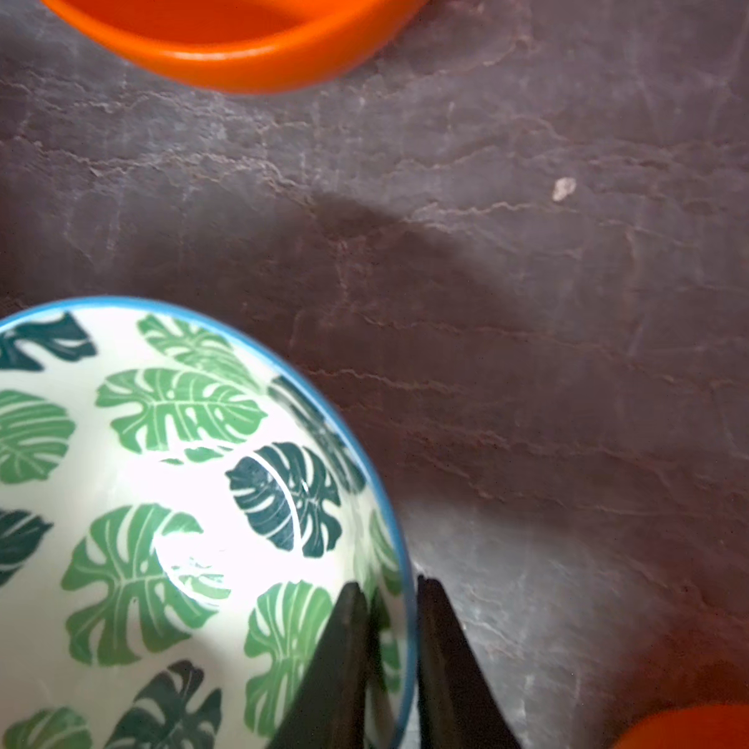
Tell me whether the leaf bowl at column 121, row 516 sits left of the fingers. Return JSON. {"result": true}
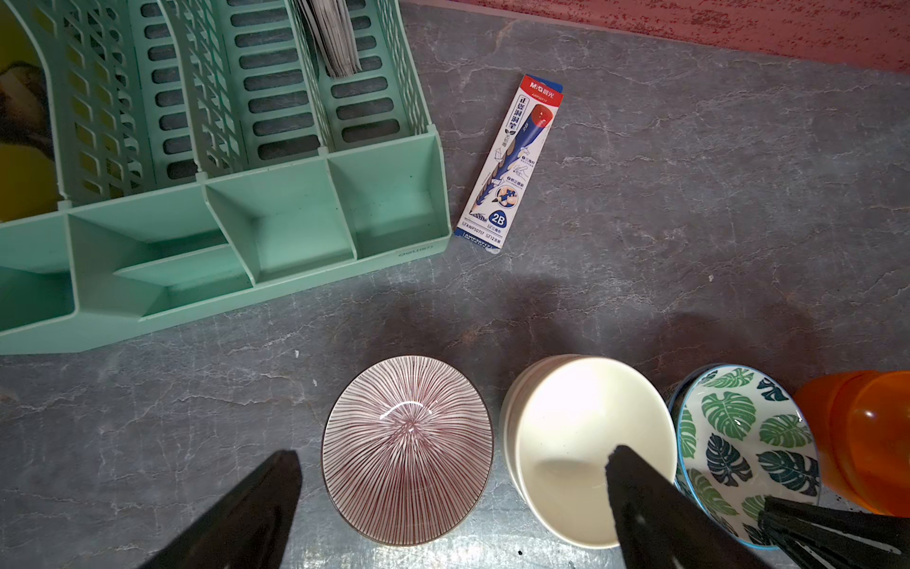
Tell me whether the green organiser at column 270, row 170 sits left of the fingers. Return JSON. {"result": true}
